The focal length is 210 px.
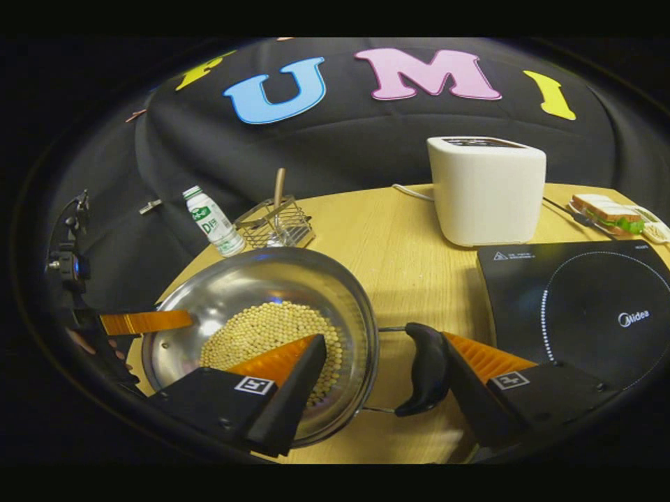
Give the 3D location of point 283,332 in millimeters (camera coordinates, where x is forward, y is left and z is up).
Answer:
(202, 58, -95)

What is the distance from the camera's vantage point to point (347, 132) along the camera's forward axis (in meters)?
0.564

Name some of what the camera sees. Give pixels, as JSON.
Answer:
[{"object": "cooktop", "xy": [584, 307]}]

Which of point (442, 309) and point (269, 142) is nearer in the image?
point (442, 309)

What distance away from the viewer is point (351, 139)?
57.9cm

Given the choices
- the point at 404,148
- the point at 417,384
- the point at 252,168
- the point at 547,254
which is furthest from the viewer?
the point at 252,168

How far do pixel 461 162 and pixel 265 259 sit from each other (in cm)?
24.8

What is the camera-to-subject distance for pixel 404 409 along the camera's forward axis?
7.6 centimetres

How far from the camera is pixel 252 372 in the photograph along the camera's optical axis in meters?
0.087

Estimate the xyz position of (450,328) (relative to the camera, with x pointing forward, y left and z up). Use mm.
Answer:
(166, -107, -84)

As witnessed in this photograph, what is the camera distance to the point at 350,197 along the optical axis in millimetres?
551

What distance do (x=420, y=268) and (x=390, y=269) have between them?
3.9cm

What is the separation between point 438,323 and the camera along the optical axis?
17.6cm

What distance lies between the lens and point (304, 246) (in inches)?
15.28

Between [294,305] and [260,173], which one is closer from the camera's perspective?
[294,305]

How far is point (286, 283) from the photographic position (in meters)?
0.234

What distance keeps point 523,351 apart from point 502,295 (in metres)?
0.060

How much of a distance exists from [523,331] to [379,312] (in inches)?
5.94
